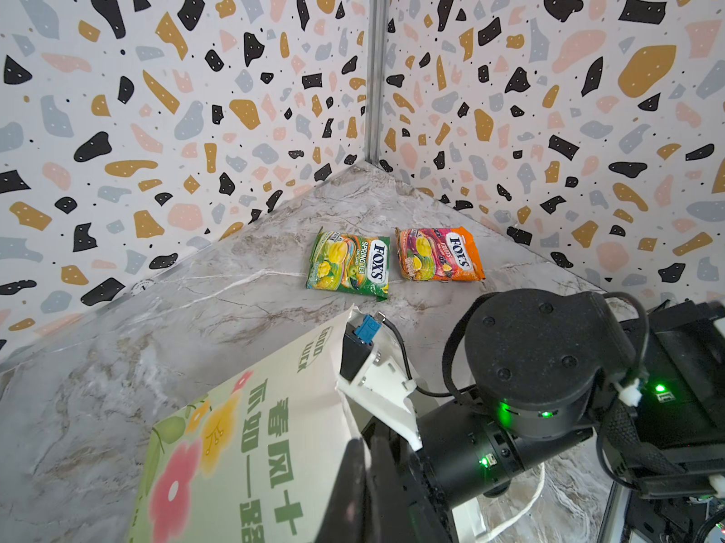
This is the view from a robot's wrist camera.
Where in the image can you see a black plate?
I don't see the black plate anywhere in the frame.
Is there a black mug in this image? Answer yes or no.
No
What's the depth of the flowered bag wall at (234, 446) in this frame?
The range from the camera to the flowered bag wall at (234, 446) is 190 mm.
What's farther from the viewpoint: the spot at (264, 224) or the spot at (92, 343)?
Of the spot at (264, 224) and the spot at (92, 343), the camera is farther from the spot at (264, 224).
